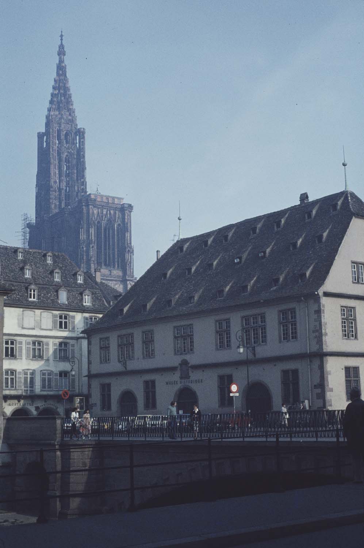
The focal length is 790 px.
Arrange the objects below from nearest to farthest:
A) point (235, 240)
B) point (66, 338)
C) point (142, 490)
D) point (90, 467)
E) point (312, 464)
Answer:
point (312, 464)
point (142, 490)
point (90, 467)
point (235, 240)
point (66, 338)

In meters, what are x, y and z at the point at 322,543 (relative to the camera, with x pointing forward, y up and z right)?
(9.77, -3.32, 1.73)

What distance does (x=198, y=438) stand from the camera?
31.5 m

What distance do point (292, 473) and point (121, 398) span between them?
97.1 feet

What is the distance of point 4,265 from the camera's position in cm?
6675

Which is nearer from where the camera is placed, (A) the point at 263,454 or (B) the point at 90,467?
(A) the point at 263,454

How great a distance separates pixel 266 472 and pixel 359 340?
2008 centimetres

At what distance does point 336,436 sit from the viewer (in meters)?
16.0

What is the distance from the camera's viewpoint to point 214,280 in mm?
49750

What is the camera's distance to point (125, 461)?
110ft

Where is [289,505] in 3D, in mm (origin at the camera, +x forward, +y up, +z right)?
(12156, -3548, 1644)

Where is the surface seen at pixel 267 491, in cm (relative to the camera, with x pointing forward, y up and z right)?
(3072, -840, 331)

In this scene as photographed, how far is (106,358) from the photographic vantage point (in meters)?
54.5

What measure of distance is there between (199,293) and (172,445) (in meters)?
20.6

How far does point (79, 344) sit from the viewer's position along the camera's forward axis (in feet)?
217

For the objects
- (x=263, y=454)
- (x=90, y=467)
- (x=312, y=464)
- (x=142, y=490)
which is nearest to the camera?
(x=263, y=454)

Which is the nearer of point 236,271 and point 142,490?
point 142,490

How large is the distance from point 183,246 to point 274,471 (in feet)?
113

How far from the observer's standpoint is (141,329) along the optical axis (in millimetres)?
51906

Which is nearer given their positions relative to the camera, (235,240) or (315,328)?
(315,328)

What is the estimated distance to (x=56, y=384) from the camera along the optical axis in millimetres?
64062

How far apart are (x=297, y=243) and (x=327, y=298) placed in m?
5.79

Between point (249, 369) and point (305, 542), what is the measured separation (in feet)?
112
